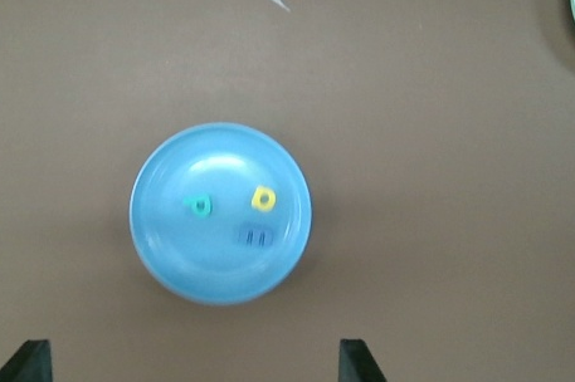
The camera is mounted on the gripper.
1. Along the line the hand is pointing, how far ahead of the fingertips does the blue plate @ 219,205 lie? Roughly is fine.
Approximately 38 cm.
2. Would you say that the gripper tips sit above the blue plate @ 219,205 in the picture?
No.
